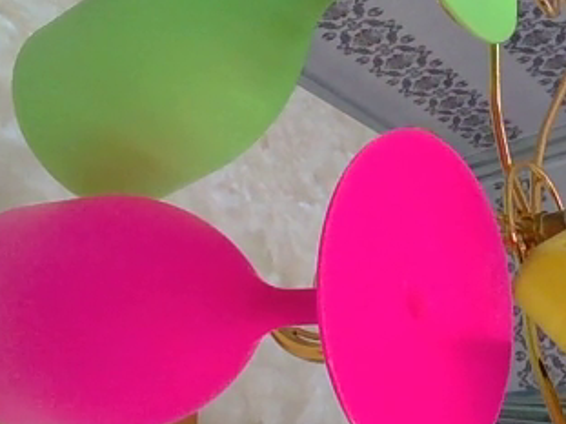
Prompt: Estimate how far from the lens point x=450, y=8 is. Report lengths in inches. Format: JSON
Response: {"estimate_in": 7.3}

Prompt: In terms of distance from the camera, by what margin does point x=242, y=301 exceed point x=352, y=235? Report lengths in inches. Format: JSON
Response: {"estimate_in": 2.0}

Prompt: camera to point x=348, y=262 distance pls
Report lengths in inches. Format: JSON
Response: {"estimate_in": 5.5}

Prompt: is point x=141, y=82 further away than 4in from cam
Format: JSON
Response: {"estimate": true}

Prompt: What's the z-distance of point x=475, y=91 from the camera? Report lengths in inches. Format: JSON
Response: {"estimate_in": 33.3}

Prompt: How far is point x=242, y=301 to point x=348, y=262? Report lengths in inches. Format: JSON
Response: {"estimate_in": 2.3}

